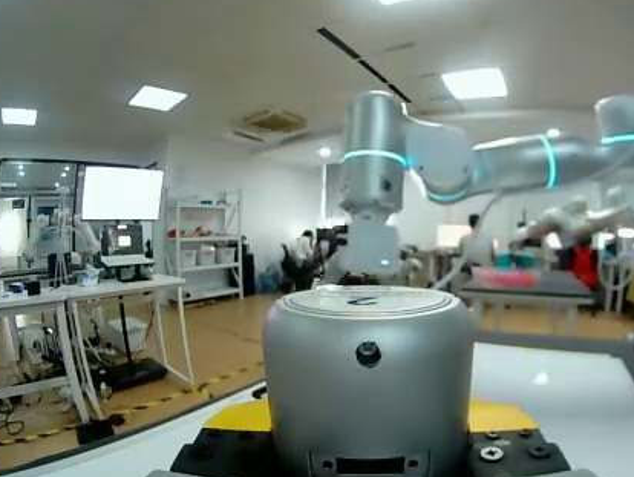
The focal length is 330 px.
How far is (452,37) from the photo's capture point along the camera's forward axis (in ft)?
6.95

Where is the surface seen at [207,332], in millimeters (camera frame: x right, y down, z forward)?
(-1219, 979, 3295)

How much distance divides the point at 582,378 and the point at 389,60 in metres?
2.97

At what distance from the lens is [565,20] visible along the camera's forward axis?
56.60 inches

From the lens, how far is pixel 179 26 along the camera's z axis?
204.7cm

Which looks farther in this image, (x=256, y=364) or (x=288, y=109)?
(x=288, y=109)

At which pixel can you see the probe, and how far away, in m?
[365,388], 0.062 m

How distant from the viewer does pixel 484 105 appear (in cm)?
331.5

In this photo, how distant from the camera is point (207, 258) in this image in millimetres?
4767

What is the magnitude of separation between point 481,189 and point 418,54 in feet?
8.54

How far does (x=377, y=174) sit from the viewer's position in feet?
1.46

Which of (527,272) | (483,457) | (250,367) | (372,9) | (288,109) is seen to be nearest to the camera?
(483,457)

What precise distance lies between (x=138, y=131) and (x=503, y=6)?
4.80 metres

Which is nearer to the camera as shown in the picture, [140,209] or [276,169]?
[140,209]

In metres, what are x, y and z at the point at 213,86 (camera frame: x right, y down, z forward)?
(-1.202, -1.669, 3.207)

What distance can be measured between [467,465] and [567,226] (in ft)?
5.68

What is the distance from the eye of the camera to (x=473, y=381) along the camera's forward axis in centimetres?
45.4

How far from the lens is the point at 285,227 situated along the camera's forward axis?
6.12 m
